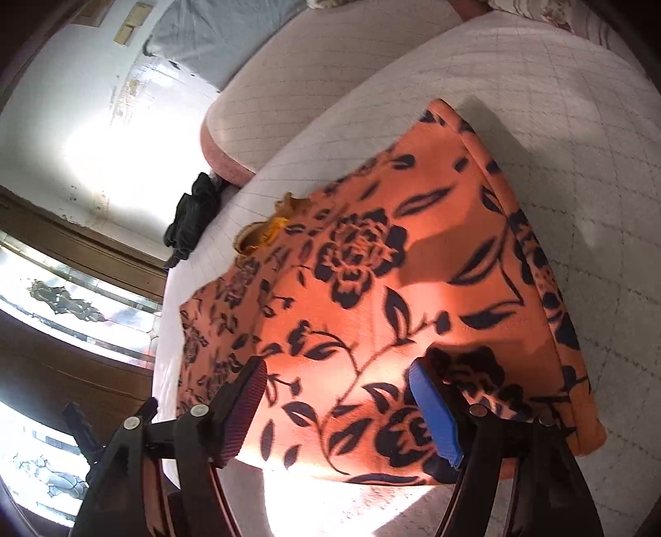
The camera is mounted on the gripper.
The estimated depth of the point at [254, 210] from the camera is 42.1 cm.
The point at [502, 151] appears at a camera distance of 13.6 cm.
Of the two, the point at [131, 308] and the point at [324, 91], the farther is the point at [131, 308].
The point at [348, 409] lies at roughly 13.1 cm from the camera.
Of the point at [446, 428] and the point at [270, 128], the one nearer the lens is the point at [446, 428].
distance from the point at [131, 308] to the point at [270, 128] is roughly 112.1 cm
